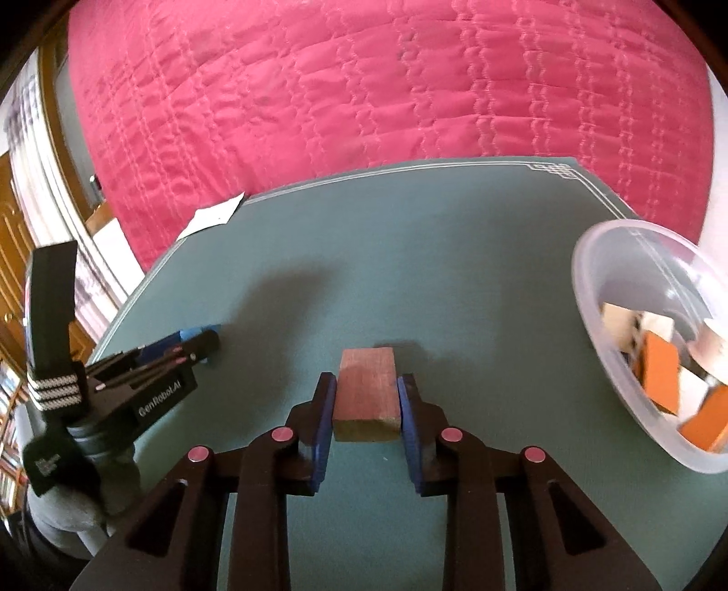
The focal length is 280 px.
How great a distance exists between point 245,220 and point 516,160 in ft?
1.50

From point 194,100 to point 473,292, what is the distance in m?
0.62

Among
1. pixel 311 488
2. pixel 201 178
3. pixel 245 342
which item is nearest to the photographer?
pixel 311 488

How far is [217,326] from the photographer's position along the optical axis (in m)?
0.24

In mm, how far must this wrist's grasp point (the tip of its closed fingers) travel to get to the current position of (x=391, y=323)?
74

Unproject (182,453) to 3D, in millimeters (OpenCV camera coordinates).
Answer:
(-133, 106, 152)

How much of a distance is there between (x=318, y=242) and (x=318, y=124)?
0.27 metres

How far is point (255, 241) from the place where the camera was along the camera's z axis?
0.35 metres

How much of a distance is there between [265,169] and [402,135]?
0.27 metres

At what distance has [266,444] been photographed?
0.07m

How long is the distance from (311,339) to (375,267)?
8.7cm

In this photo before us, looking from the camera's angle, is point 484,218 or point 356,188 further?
point 356,188

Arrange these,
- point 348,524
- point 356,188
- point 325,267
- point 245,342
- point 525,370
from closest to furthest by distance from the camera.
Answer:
1. point 348,524
2. point 525,370
3. point 245,342
4. point 325,267
5. point 356,188

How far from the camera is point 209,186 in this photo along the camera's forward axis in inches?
19.99

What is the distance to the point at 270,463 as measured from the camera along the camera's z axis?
63 millimetres

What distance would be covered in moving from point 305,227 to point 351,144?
0.21m

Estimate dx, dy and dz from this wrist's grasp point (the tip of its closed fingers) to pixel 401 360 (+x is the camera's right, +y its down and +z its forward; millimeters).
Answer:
(21, -3, 43)

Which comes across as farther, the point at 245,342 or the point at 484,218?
the point at 484,218

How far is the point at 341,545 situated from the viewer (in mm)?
101

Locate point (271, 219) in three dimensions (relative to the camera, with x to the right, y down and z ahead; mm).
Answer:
(-137, -129, 384)

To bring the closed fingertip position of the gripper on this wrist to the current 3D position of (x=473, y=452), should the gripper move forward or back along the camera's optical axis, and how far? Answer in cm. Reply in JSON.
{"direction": "back", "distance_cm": 6.2}

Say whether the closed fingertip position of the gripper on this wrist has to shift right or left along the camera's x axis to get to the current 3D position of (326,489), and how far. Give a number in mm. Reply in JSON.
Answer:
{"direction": "left", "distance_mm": 21}

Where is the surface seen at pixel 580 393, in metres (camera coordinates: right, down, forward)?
(0.125, 0.050, 0.122)

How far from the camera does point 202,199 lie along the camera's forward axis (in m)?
0.53

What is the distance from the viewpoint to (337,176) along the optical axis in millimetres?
447

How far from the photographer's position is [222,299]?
0.27 metres

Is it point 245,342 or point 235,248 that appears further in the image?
point 235,248
